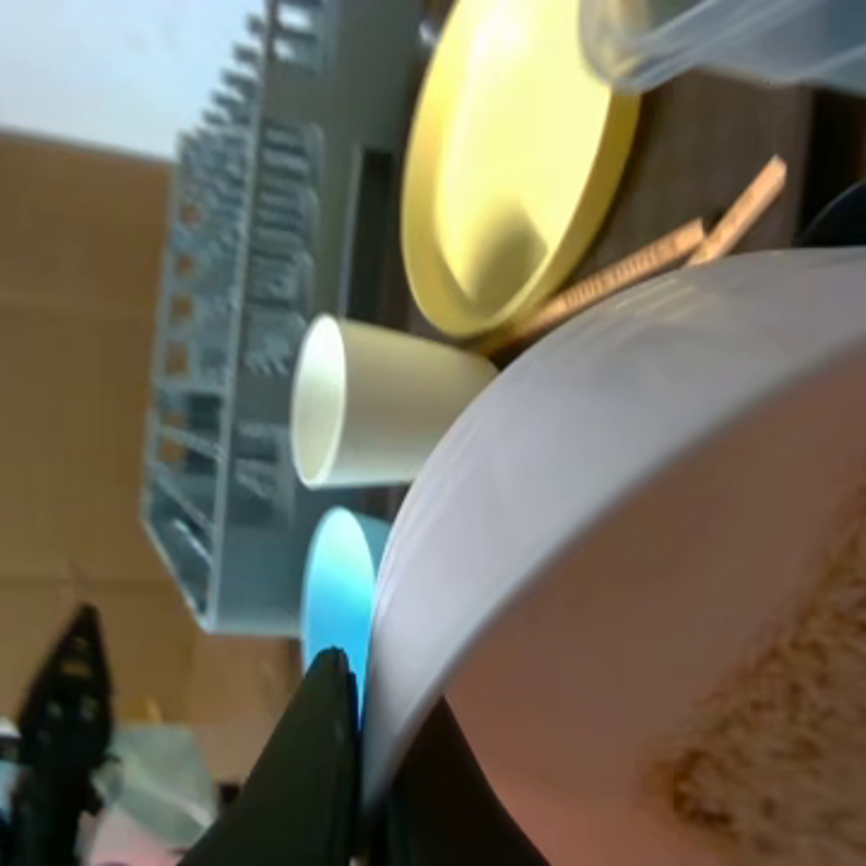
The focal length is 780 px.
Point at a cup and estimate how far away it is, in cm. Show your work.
Location: (383, 388)
Endpoints: (370, 483), (403, 335)
Span in the image = √((403 - 370)² + (483 - 335)²) = 152 px
Actual span ≈ 6.4 cm
Distance = focal length × actual span / span in the image = 780 × 6.4 / 152 = 32.8 cm
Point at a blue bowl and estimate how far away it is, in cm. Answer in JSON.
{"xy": [335, 617], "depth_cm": 45.7}
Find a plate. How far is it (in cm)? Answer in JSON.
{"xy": [523, 121], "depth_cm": 35.6}
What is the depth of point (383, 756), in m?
0.070
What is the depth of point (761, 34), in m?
0.128
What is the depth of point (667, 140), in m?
0.267
